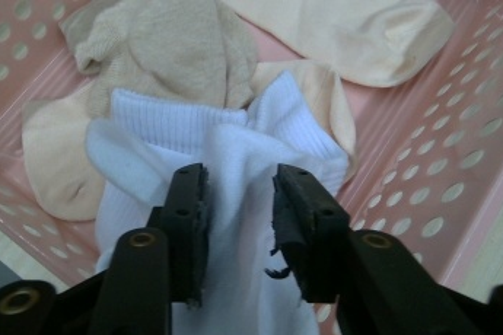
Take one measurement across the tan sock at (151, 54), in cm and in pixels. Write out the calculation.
Physical size ≈ 9.9 cm
Edge pixels: (77, 59), (256, 48)
Apparent size = √((256 - 77)² + (59 - 48)²) = 179 px
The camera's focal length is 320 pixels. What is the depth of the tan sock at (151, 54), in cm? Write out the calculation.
Depth = focal length · physical size / apparent size = 320 · 9.9 / 179 = 17.7 cm
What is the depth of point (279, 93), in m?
0.153
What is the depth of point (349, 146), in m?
0.171
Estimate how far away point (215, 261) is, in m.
0.091
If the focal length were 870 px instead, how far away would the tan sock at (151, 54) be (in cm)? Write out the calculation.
Depth = focal length · physical size / apparent size = 870 · 9.9 / 179 = 48.1 cm
